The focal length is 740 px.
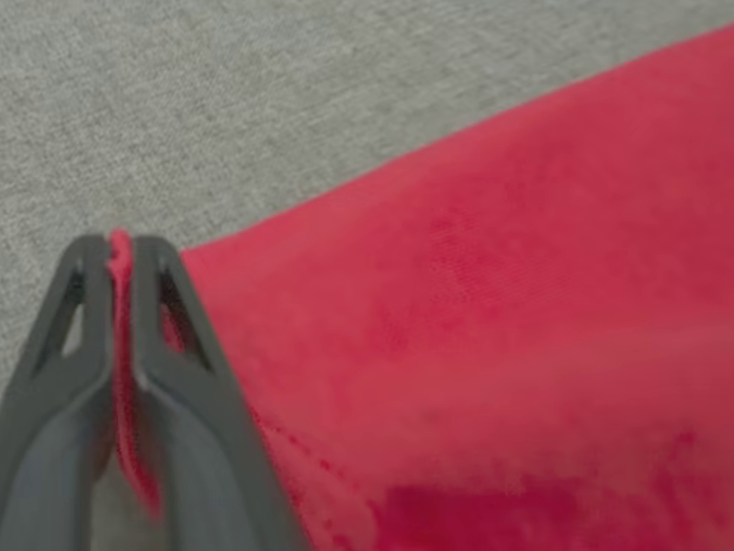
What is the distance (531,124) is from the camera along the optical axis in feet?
0.48

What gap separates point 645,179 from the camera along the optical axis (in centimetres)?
14.4

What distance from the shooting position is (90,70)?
146 mm

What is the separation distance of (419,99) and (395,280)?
4.6cm

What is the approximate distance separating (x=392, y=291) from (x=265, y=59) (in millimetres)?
62

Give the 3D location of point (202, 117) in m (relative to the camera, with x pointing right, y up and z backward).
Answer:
(-0.031, 0.031, -0.141)

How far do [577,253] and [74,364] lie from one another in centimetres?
8.7

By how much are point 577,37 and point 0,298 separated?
0.426 ft

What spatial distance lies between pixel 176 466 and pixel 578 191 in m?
0.09

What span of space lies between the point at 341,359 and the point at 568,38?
3.76 inches

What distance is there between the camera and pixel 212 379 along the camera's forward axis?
76 mm

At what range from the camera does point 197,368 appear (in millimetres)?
78

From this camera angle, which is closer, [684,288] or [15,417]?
[15,417]

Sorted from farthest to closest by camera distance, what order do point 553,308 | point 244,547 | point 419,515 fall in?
point 553,308
point 419,515
point 244,547

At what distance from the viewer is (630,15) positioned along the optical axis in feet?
0.58

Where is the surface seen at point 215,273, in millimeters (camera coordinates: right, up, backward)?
(-23, 0, -118)

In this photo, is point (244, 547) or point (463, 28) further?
point (463, 28)

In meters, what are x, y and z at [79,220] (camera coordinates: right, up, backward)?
(-0.049, 0.009, -0.122)

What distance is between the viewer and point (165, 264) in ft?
0.30

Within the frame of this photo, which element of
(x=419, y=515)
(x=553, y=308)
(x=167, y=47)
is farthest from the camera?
(x=167, y=47)

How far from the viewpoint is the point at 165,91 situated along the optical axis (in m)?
0.14

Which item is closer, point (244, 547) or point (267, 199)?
point (244, 547)

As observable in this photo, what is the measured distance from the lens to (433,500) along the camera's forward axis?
105 mm
